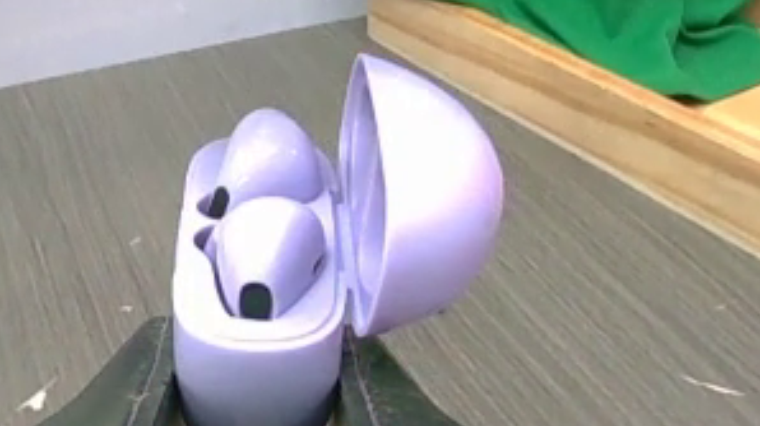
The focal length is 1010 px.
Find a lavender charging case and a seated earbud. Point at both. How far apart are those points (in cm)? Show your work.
Lavender charging case: pixel (406, 210), depth ~ 10.7 cm
Seated earbud: pixel (266, 248), depth ~ 11.6 cm
Difference across the image ~ 1.6 cm
Depth difference = 11.6 - 10.7 = 0.9 cm
Distance = sqrt(difference across the image**2 + depth difference**2) = sqrt(1.6**2 + 0.9**2) = 1.8 cm
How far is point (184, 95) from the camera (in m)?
0.672
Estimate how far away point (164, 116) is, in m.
0.650
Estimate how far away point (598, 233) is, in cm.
51.9
